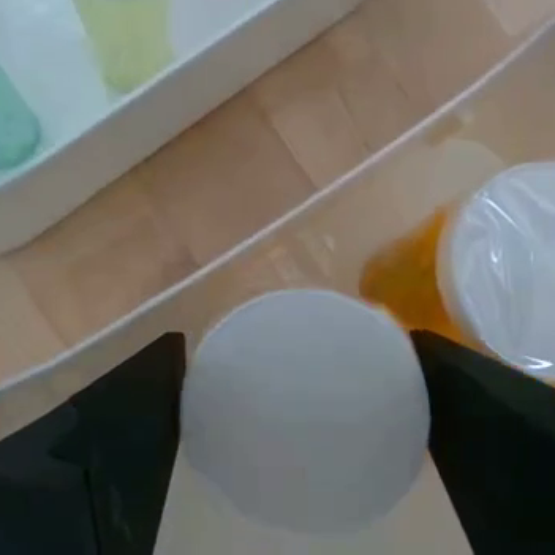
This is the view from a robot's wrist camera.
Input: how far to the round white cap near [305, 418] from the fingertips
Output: 2.2 centimetres.
